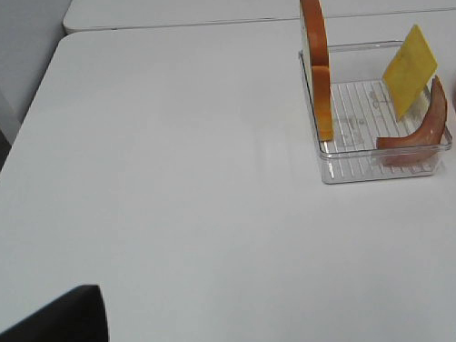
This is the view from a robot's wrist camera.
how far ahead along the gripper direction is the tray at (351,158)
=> 0.325 m
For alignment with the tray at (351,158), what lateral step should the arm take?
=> 0.072 m to the right
